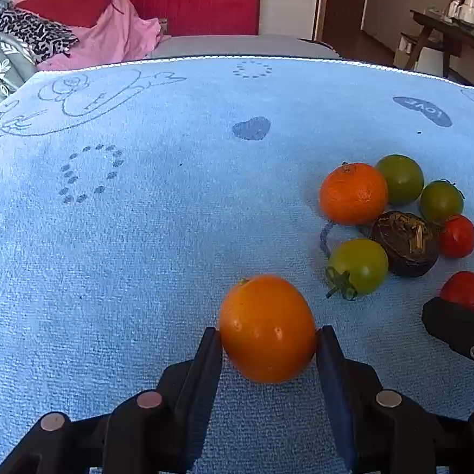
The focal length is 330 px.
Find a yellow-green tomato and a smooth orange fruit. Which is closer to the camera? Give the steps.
Yellow-green tomato: pixel (357, 269), depth: about 14.8 cm
Smooth orange fruit: pixel (267, 327), depth: about 11.1 cm
Compare the depths: 11.1 < 14.8
Closer to the camera: smooth orange fruit
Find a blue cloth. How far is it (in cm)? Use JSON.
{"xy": [72, 252], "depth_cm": 16.0}
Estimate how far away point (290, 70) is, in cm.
38.0
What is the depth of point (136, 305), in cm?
14.6
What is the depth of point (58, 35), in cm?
82.3
